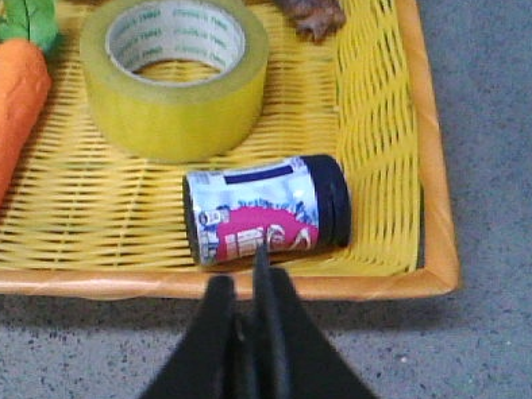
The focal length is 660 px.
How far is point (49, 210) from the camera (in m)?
0.364
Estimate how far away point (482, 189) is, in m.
0.388
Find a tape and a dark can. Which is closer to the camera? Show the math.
Tape: at (162, 120), depth ~ 36.0 cm
Dark can: at (288, 205), depth ~ 31.5 cm
Depths: 31.5 < 36.0
Closer to the camera: dark can
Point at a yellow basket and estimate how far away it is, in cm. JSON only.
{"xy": [89, 221], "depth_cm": 36.0}
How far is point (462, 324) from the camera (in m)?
0.333
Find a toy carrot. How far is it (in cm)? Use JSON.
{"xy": [12, 89], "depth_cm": 38.0}
